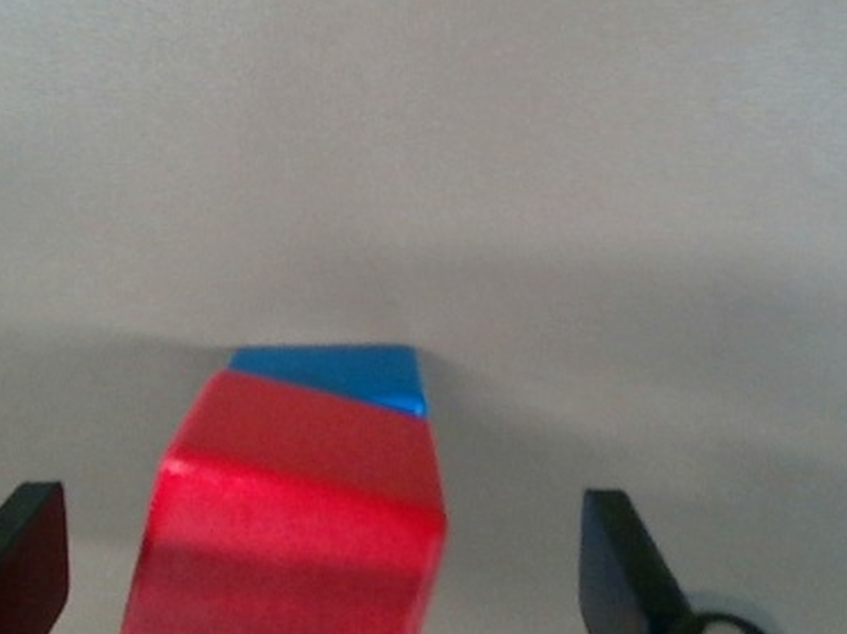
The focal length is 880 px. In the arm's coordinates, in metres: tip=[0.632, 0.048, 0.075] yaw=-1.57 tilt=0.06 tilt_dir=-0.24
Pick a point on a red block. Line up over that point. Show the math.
Red block: pixel (297, 517)
Spot straight below the gripper: (333, 510)
Offset right in the picture ≈ -0.005 m
Offset up in the picture ≈ 0.007 m
Picture right, in the arm's axes = (cos(yaw), sin(yaw)) = (cos(-1.57), sin(-1.57)) = (0.001, -1.000)
Picture up, in the arm's axes = (-sin(yaw), cos(yaw)) = (1.000, 0.001)
Move = offset right × picture right + offset up × picture up = -0.005 × (0.001, -1.000) + 0.007 × (1.000, 0.001) = (0.007, 0.005) m
Goal = tip + move = (0.632, 0.048) + (0.007, 0.005) = (0.639, 0.053) m
Length of the move = √(0.007² + 0.005²) = 0.009 m
Already lined up (within 0.02 m)? 0.009 < 0.02, so yes
